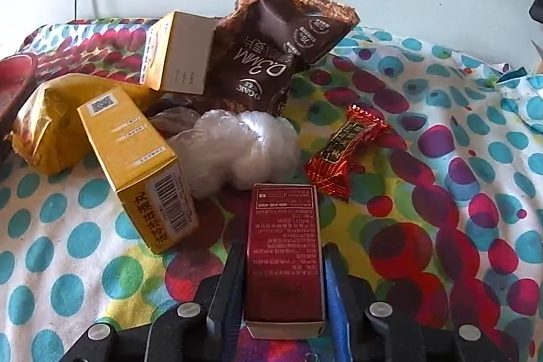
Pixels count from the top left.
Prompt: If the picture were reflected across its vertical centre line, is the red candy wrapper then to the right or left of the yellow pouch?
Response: left

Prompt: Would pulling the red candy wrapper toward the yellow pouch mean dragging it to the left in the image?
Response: yes

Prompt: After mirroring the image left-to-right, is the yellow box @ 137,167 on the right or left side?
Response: right

